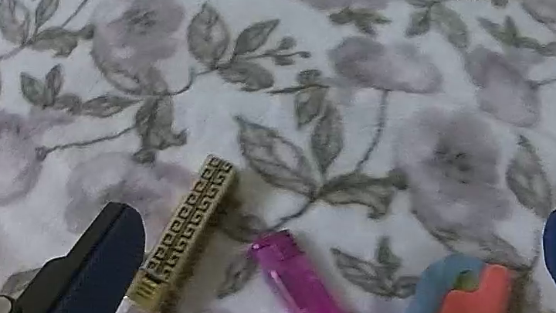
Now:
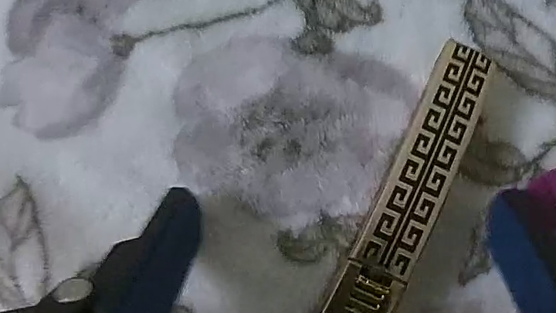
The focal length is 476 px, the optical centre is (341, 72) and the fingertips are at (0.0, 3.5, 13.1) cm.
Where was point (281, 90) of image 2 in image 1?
[124, 182]
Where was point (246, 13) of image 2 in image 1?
[109, 137]
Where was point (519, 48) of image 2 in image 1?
[273, 157]
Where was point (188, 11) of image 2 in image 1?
[78, 135]
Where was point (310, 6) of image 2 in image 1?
[145, 134]
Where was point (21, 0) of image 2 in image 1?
out of view
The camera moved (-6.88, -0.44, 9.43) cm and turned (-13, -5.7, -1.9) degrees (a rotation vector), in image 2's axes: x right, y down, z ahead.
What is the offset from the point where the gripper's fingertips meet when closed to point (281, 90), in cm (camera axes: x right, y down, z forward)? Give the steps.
Same point in image 1: (124, 182)
Lens distortion: too large to triangulate
Depth ≈ 13.6 cm
Right of the camera = (x - centre x) × depth / focal length = (281 - 341) × 13.6 / 476 = -1.7 cm
Down from the camera = (y - centre y) × depth / focal length = (90 - 72) × 13.6 / 476 = 0.5 cm
Offset = (right, down, depth) - fingertips = (-1.7, 0.5, 13.6) - (0.0, 3.5, 13.1) = (-1.7, -3.0, 0.5) cm
Between the fingers? no
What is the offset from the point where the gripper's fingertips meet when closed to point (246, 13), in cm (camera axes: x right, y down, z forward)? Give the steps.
Same point in image 1: (109, 137)
Lens distortion: too large to triangulate
Depth ≈ 14.5 cm
Right of the camera = (x - centre x) × depth / focal length = (246 - 341) × 14.5 / 476 = -2.9 cm
Down from the camera = (y - centre y) × depth / focal length = (13 - 72) × 14.5 / 476 = -1.8 cm
Offset = (right, down, depth) - fingertips = (-2.9, -1.8, 14.5) - (0.0, 3.5, 13.1) = (-2.9, -5.3, 1.4) cm
Between the fingers? no
